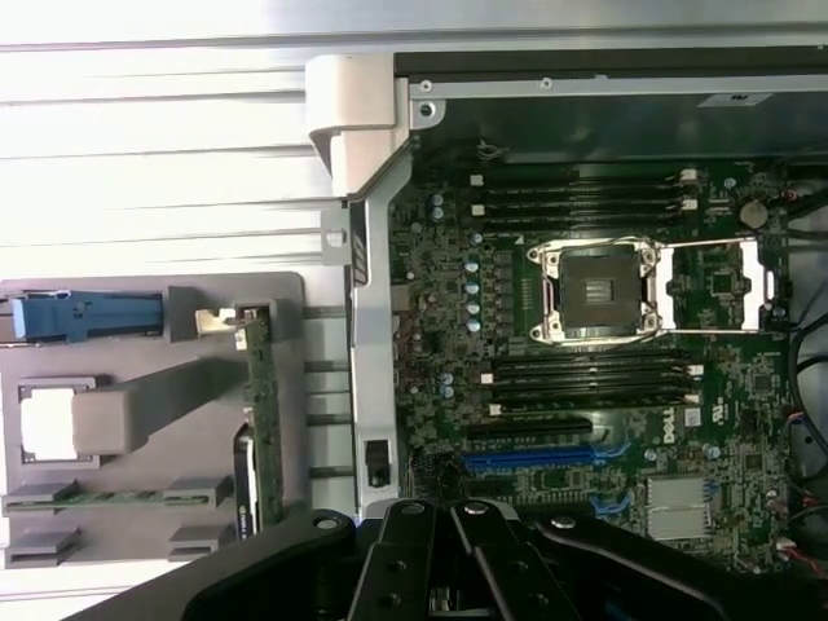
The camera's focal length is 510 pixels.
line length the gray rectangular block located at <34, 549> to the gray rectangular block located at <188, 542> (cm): 10.4
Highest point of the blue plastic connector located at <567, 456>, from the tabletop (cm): 2.9
